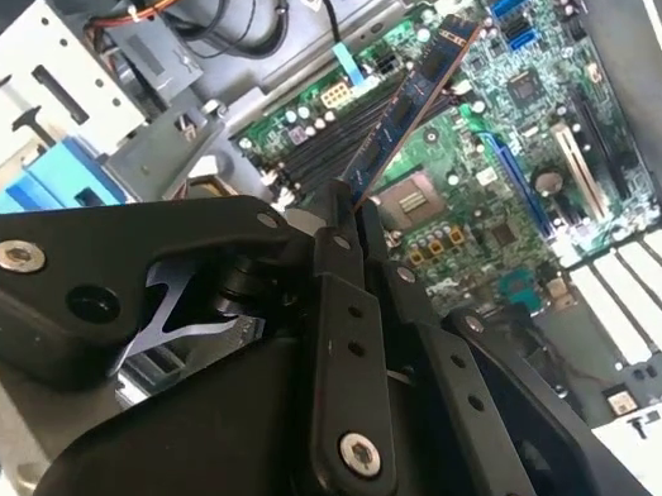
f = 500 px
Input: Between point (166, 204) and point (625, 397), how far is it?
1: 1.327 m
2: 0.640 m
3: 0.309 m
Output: 3
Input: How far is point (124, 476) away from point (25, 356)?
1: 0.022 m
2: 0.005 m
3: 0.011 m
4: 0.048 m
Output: 1
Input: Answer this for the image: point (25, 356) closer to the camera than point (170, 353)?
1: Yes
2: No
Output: 1
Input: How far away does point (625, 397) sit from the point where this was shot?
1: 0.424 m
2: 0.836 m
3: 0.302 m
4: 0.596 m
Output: 3
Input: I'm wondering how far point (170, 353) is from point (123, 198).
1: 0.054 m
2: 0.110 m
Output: 2
